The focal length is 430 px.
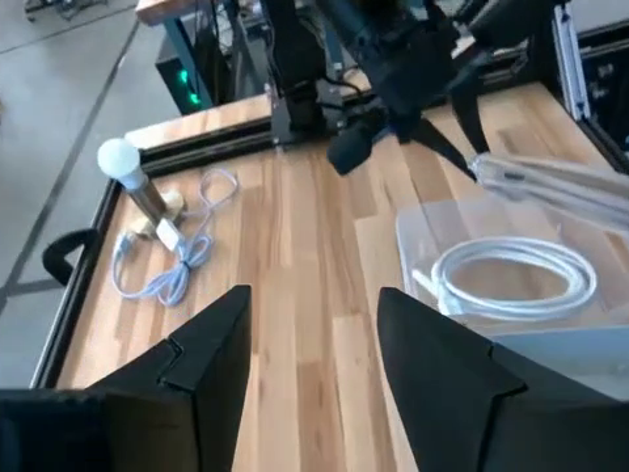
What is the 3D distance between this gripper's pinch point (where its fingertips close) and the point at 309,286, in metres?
0.43

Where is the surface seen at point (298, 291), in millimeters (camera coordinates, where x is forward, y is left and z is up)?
(535, 22, -70)

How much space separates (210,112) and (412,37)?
64.6cm

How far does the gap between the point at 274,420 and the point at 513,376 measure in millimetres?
413

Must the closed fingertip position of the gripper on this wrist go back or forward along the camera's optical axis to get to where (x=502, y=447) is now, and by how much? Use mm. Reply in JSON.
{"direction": "back", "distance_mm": 51}

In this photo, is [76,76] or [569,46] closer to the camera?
[569,46]

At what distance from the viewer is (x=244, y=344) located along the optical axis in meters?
0.09

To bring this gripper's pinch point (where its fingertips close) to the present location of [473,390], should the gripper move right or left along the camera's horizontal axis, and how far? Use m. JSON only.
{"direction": "right", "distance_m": 0.023}

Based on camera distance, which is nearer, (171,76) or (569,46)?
(569,46)

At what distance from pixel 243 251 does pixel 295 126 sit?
247 millimetres

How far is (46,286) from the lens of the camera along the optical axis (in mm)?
1986

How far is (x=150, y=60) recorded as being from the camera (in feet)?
11.53

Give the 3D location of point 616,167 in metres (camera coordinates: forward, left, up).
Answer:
(0.551, -0.368, 0.084)

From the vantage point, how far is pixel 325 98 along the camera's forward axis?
2.345 feet

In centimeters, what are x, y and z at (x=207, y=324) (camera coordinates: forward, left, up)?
(8.0, 2.1, -1.7)

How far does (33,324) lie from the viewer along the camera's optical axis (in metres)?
1.84

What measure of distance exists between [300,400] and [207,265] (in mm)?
245

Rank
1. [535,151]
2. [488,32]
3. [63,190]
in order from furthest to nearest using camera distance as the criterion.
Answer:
[63,190], [535,151], [488,32]

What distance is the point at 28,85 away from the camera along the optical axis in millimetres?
3836

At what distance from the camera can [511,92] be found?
2.280 feet

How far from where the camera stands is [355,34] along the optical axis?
34.1 cm

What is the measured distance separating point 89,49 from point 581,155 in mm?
4691

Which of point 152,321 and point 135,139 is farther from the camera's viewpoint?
point 135,139

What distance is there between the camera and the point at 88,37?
4310mm

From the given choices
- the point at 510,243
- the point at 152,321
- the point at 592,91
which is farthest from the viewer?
the point at 592,91

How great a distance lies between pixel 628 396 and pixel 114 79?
12.889 feet

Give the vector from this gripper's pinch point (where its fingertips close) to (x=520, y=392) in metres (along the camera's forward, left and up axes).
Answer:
(-0.050, -0.028, -0.001)
